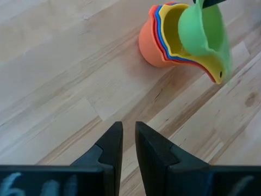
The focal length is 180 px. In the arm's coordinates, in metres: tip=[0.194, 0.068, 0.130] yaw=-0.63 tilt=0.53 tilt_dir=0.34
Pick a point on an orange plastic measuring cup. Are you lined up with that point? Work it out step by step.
Orange plastic measuring cup: at (154, 44)
Going straight down, the gripper lands at: (88, 121)
Gap right in the image ≈ 0.074 m
Gap up in the image ≈ 0.100 m
Image right, in the arm's axes = (cos(yaw), sin(yaw)) = (cos(-0.63), sin(-0.63)) = (0.808, -0.589)
Image up, in the arm's axes = (-sin(yaw), cos(yaw)) = (0.589, 0.808)
Move = gap right × image right + gap up × image up = 0.074 × (0.808, -0.589) + 0.100 × (0.589, 0.808) = (0.119, 0.037) m
New position = tip + move = (0.194, 0.068) + (0.119, 0.037) = (0.313, 0.105) m
Length of the move = √(0.119² + 0.037²) = 0.125 m
Lined up (within 0.02 m)? 0.125 ≥ 0.02, so no
